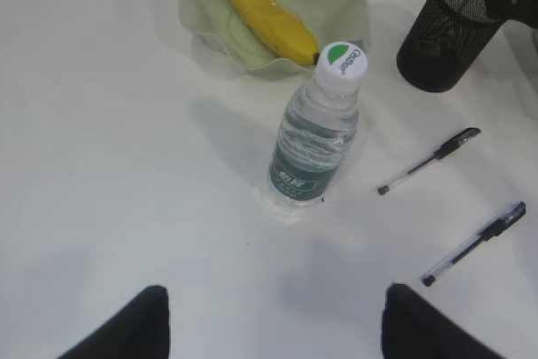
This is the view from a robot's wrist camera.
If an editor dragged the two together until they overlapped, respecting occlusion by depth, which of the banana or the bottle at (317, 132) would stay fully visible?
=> the bottle
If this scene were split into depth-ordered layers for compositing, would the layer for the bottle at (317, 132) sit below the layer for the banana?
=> no
